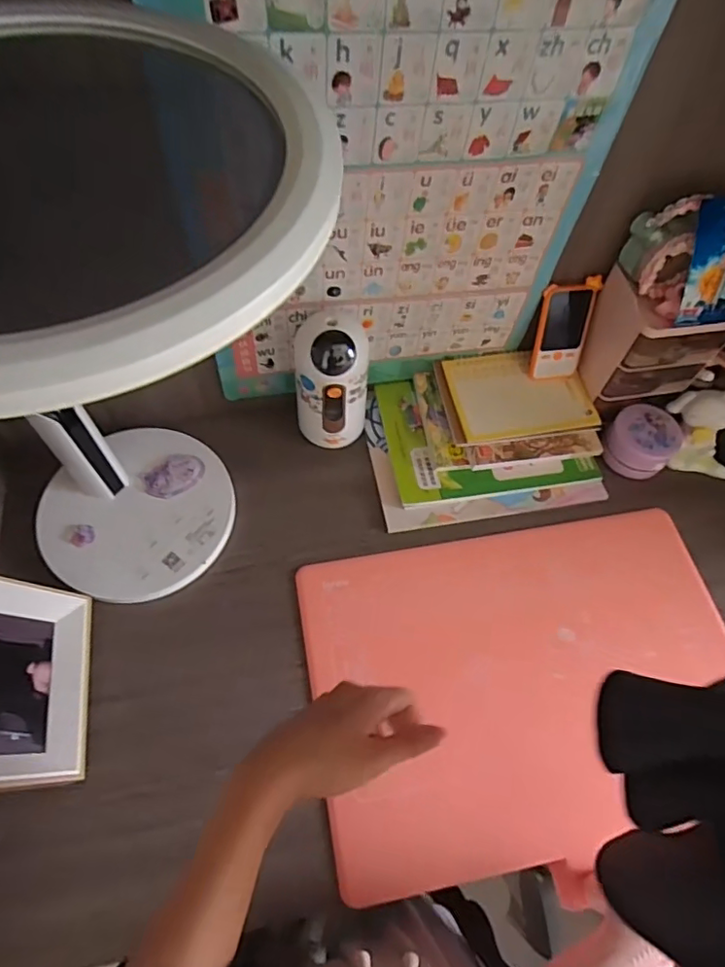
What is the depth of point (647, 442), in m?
0.670
